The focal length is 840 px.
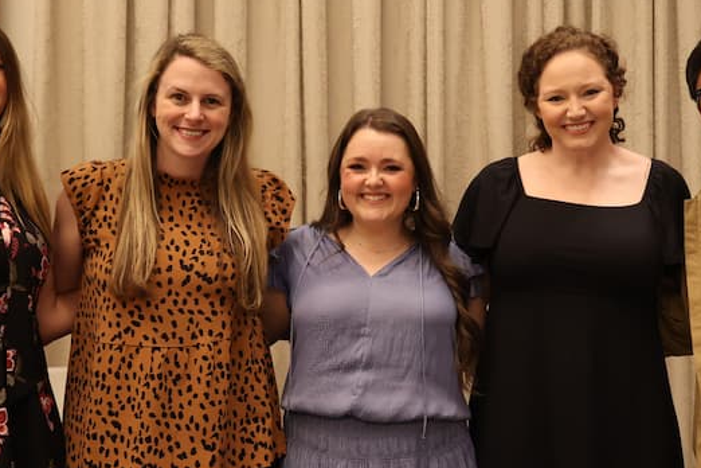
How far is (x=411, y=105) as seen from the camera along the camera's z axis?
3.92 metres

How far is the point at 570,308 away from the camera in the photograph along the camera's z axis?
1.74 metres

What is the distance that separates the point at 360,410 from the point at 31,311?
2.35 feet

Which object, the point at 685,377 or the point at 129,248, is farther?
the point at 685,377

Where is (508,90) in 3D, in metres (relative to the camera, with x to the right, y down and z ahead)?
(0.74, -0.67, 3.85)

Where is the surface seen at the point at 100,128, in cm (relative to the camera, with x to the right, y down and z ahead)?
(-112, -47, 385)

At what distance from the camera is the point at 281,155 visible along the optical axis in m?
3.91

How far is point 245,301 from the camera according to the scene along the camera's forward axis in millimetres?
1819

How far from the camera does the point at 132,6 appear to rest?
12.7ft

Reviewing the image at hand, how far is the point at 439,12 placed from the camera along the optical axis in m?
3.84

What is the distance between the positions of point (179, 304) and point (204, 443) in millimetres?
286

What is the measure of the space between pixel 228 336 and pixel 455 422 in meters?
0.52

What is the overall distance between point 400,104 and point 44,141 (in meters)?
1.61

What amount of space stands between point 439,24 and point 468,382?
232 centimetres

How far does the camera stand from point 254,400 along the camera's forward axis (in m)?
1.83

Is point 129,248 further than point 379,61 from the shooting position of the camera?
No

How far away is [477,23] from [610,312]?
2.50 metres

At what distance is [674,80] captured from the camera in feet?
12.7

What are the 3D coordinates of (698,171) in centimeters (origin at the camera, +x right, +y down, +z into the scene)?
(165, -29, 382)

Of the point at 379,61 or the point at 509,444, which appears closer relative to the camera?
the point at 509,444

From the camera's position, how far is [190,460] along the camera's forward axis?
1.71 m
